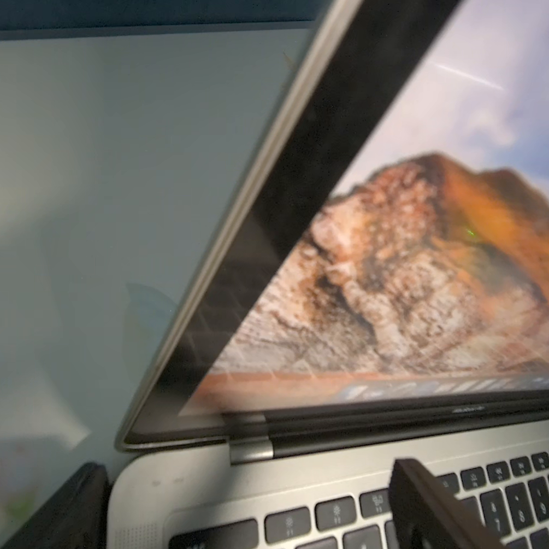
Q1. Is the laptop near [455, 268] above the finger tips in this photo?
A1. yes

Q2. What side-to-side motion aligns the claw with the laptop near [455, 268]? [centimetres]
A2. right by 4.2 centimetres

